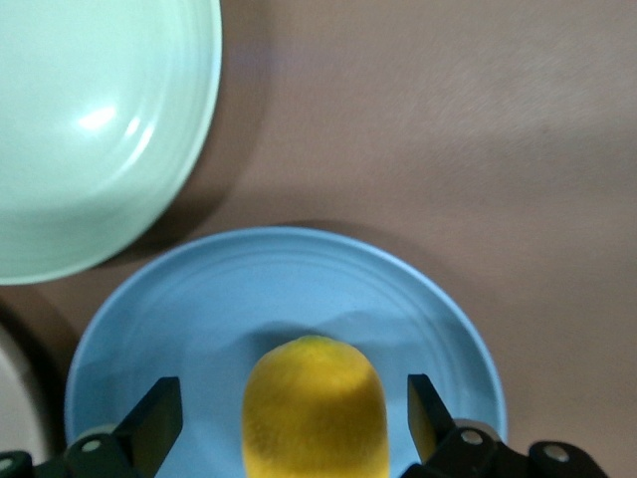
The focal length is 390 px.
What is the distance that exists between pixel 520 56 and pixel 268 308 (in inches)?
6.16

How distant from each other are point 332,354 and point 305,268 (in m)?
0.039

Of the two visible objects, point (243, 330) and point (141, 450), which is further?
point (243, 330)

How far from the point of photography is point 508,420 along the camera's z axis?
0.648 ft

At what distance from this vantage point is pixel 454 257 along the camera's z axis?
18.2 centimetres

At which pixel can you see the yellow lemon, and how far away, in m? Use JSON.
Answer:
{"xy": [315, 408], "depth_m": 0.138}

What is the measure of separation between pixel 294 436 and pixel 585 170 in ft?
0.547

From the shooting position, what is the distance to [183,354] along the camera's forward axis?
7.36 inches

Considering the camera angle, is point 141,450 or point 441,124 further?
point 441,124

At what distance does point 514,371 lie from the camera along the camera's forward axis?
0.630 ft

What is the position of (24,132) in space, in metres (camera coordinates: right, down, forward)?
(-0.134, -0.049, 0.172)

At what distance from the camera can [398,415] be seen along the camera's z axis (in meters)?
0.190

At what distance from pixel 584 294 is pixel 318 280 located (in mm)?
128

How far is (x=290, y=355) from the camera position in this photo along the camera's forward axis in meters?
0.153

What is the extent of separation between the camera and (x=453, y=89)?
167mm

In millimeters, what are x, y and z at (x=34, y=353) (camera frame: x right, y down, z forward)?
(-153, 60, 204)

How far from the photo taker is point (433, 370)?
181 millimetres
